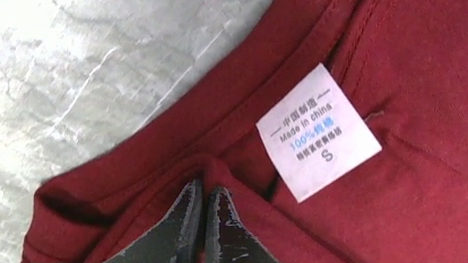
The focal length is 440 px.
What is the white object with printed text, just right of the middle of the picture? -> A clothing size label
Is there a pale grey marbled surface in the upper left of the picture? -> Yes, a pale grey marbled surface shows there.
I want to know how far the white size label at x=317, y=132 is from the camera. (Unit: inches) Leave out the unit. -> 5.5
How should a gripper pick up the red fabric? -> Pinch a fold and lift gently
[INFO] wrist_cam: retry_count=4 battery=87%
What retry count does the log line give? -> The log line gives a retry count of 4.
Measure the width of the white size label at x=317, y=132 from the image. (Unit: inches) Leave out the unit. -> 1.2
